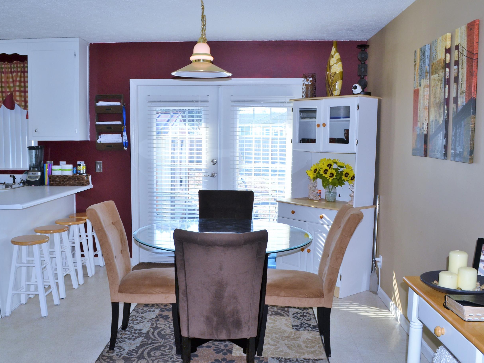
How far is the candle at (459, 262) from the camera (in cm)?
215.1
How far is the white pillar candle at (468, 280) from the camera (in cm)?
207.6
